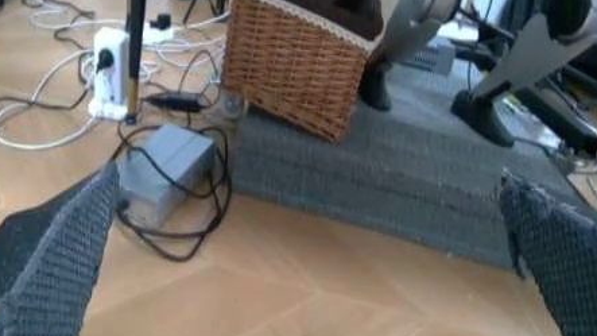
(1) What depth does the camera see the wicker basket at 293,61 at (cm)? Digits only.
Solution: 92.2
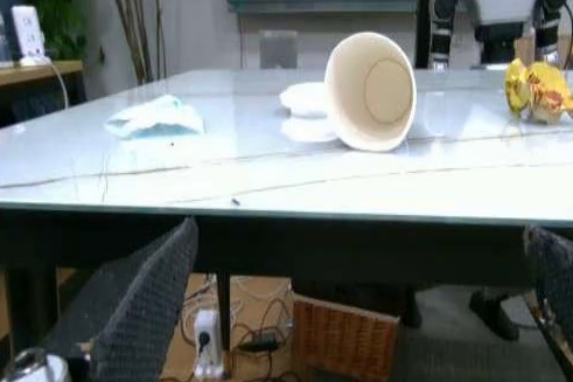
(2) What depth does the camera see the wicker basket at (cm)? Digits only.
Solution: 108.4
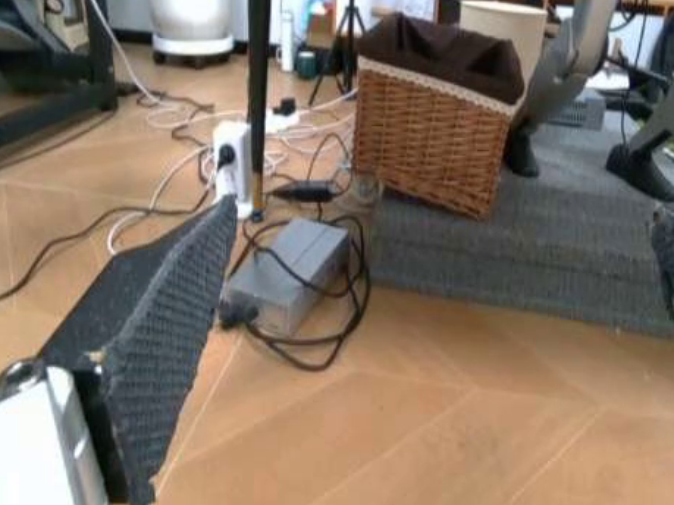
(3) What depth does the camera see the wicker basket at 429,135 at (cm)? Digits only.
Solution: 92.2
